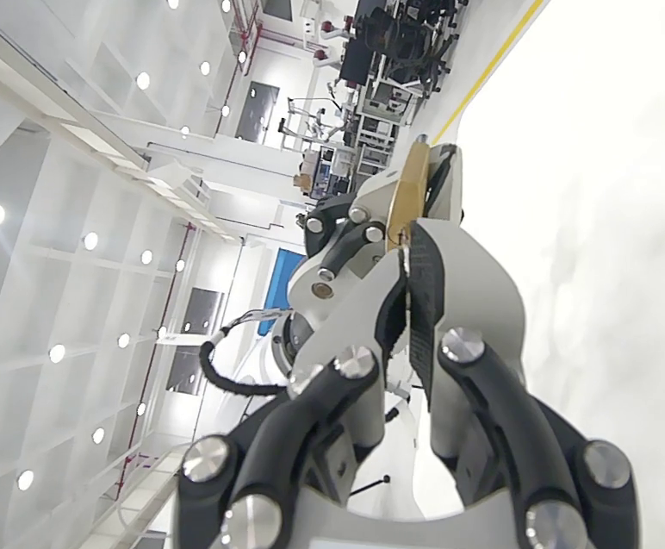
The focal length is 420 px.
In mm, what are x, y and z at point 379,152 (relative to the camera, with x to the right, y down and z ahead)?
(762, -1926, 6328)

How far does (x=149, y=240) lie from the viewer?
602.1 centimetres

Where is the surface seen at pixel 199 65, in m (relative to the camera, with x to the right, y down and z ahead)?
(-1.809, -2.879, 5.683)

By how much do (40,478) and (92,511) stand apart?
1243 millimetres

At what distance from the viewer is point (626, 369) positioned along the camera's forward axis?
217 millimetres

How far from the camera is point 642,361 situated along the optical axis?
0.206m

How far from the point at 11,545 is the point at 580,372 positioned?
5.975m

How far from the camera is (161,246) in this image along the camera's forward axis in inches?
249.74

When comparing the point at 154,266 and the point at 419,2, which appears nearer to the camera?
the point at 419,2

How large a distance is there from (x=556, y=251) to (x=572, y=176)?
60mm

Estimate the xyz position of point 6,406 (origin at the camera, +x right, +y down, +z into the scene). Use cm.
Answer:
(-300.2, 121.5, 408.8)

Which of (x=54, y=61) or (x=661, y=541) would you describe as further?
(x=54, y=61)

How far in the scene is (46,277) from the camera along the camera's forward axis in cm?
430.1

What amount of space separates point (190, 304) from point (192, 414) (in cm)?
160.5

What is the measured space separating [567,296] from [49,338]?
5.258 metres

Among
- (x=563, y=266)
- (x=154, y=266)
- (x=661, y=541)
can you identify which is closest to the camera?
(x=661, y=541)

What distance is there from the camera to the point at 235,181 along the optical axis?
542.1 cm

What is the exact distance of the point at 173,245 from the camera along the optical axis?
6574 mm

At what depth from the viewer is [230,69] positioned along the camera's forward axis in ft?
21.015

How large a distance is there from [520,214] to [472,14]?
4111 millimetres

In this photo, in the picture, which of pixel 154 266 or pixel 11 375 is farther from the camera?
pixel 154 266

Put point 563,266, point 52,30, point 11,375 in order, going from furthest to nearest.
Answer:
point 11,375 > point 52,30 > point 563,266

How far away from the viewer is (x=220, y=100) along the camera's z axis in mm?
6370
